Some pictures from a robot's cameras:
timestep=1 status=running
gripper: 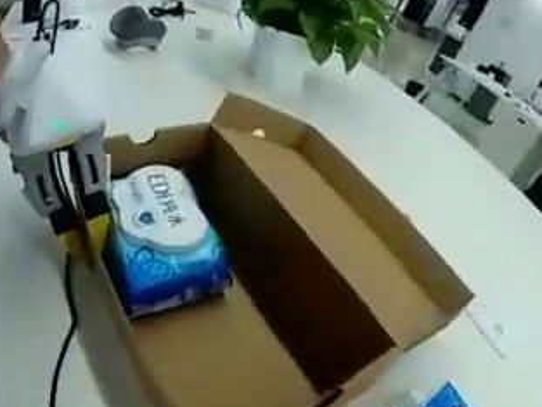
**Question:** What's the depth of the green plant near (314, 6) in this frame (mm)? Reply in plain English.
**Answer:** 639mm or so.

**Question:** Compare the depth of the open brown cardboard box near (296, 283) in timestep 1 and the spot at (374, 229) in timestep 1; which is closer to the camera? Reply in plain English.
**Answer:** The open brown cardboard box near (296, 283) in timestep 1 is closer to the camera.

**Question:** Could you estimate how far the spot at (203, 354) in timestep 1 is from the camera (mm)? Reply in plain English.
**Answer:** The camera is 275mm from the spot at (203, 354) in timestep 1.

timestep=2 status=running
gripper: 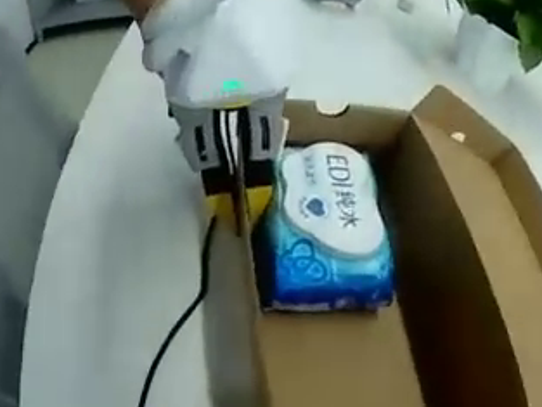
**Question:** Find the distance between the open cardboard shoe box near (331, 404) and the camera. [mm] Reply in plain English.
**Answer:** It's roughly 227mm from the lens.

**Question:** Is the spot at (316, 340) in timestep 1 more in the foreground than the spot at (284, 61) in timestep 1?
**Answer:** yes

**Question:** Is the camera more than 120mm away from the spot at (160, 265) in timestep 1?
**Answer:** yes

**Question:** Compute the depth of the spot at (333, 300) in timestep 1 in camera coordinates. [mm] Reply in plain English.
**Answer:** 269mm from the camera.

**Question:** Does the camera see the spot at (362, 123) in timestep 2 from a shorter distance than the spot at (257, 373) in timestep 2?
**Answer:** no

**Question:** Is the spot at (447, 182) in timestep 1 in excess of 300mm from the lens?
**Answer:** yes

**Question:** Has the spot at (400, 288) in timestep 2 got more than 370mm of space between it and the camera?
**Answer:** no

